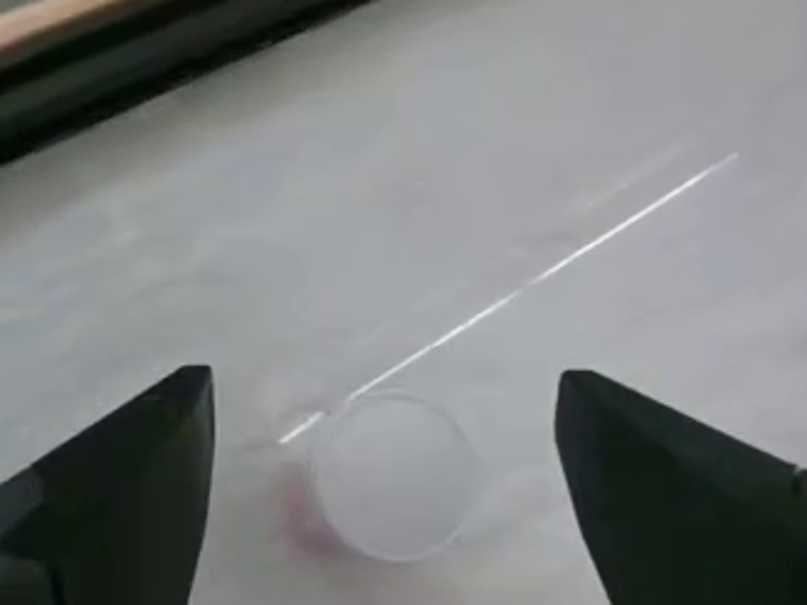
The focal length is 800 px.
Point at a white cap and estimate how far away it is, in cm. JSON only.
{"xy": [391, 477], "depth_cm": 18.4}
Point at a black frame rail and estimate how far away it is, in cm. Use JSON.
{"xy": [16, 132], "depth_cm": 20.1}
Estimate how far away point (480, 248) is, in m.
0.207
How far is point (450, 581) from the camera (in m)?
0.178
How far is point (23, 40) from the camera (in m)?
0.202
